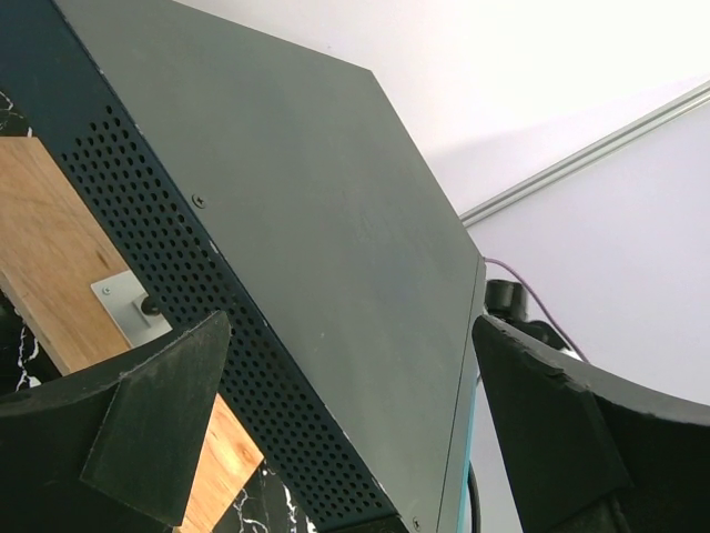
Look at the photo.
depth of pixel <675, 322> 84.0 centimeters.
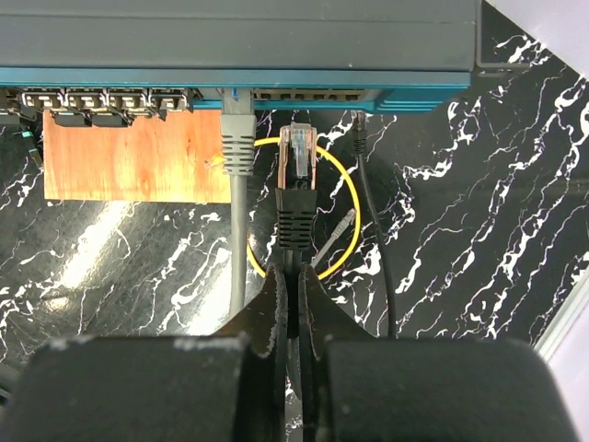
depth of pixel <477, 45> 11.9 centimeters.
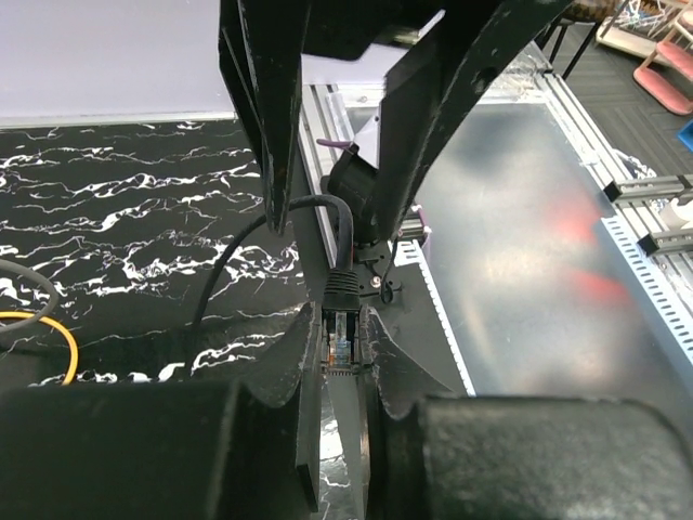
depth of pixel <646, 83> 256.1 centimeters.
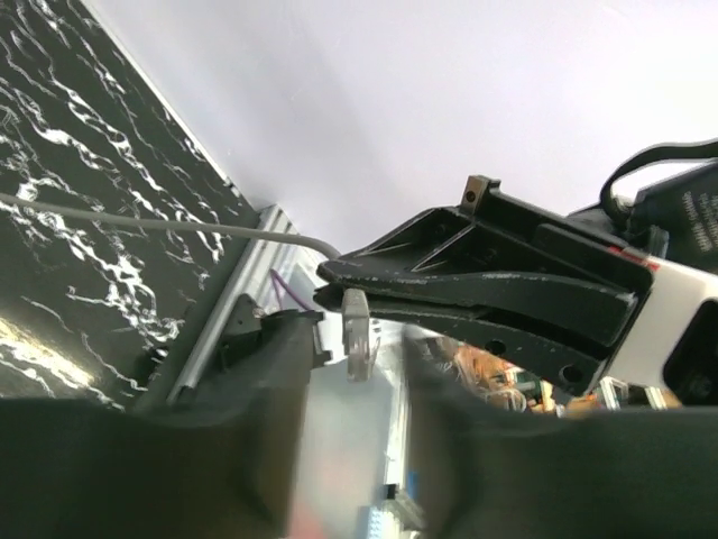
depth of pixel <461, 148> 68.0 centimeters.
